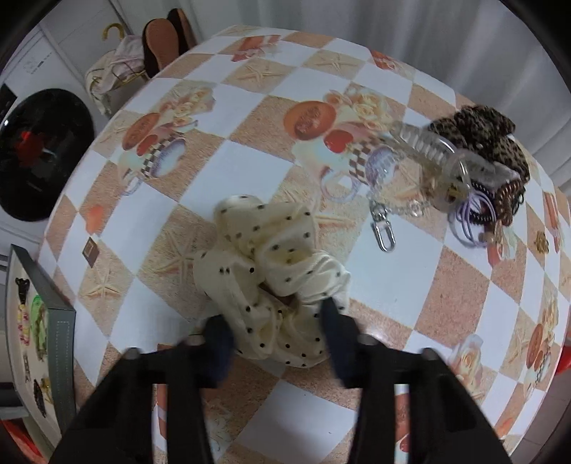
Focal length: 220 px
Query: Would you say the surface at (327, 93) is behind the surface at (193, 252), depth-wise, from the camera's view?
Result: yes
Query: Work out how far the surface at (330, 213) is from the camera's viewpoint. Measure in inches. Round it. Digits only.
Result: 6
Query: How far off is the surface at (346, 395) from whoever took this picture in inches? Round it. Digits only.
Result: 4
